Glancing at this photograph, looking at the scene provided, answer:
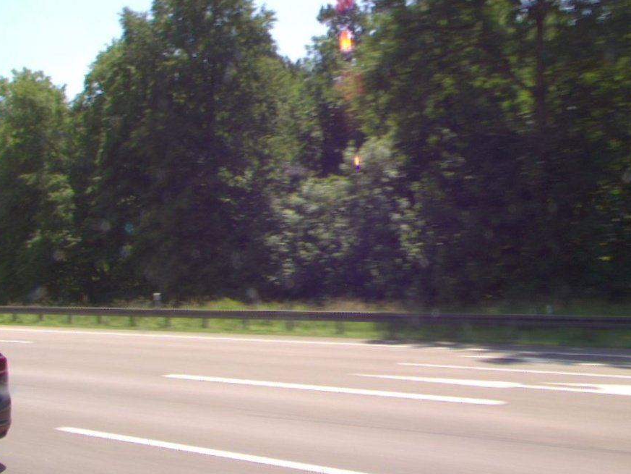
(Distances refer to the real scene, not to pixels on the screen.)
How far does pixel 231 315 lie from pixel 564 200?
13.8 m

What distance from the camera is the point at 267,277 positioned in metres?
38.4

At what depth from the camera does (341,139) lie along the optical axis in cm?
4363

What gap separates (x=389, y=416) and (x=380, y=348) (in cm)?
934

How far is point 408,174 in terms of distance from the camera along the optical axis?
123ft

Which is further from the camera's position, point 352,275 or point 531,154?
point 352,275

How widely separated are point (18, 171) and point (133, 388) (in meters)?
44.5

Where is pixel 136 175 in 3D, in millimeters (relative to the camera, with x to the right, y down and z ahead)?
(-11398, -3759, 46759)

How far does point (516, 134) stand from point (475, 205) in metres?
4.45

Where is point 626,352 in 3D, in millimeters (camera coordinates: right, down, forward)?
(7347, 2603, 16188)

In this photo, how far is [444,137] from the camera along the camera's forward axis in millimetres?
32684

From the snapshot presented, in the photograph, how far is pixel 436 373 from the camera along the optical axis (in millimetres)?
12159

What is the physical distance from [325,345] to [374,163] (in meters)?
17.8

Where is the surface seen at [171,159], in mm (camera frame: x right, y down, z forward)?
(-8003, -4134, 40773)

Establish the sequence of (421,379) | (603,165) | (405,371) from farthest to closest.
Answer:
(603,165) > (405,371) > (421,379)

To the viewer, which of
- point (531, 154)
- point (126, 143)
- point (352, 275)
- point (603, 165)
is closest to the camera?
point (603, 165)

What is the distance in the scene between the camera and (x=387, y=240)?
112ft

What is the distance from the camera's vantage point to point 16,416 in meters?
4.92

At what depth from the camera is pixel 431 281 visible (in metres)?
33.3

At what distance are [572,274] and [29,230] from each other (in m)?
38.0

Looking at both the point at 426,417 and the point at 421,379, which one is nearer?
the point at 426,417

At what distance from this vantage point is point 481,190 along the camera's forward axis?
30073mm

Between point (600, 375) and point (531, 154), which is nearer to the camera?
point (600, 375)
